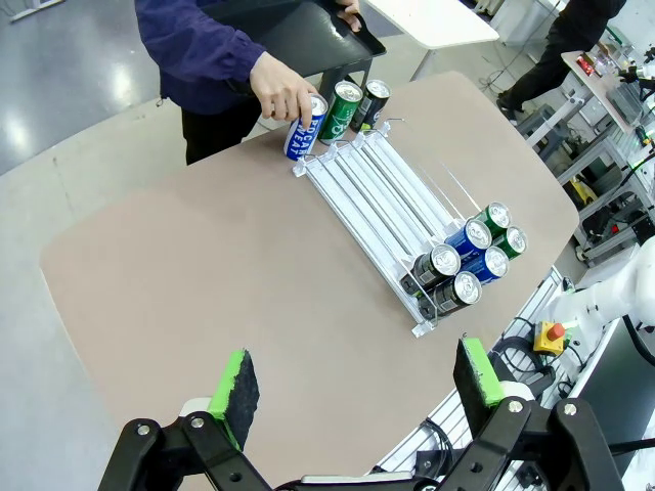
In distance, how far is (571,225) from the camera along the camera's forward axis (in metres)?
0.883

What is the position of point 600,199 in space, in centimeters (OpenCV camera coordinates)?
(170.5, -30.9, 185.5)

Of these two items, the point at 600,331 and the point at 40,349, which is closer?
the point at 600,331

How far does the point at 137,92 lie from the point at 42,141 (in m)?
0.584

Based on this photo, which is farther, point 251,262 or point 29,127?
point 29,127

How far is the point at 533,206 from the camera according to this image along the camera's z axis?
0.856 meters

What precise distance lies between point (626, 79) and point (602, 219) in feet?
3.265

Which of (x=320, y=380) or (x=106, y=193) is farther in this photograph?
(x=106, y=193)

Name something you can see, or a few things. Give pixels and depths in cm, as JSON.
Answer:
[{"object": "brown table", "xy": [206, 266], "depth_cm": 56.2}]

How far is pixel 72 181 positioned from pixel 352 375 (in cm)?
156.3

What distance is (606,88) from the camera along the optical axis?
58.04 inches

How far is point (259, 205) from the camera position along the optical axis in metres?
0.630

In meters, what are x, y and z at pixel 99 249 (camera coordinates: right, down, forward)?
(-0.366, -0.001, 0.519)

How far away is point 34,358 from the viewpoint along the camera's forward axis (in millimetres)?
1068

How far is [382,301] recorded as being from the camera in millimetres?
627

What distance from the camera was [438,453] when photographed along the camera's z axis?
67.3 centimetres

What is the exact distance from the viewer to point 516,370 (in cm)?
81.8

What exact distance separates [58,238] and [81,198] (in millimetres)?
1121
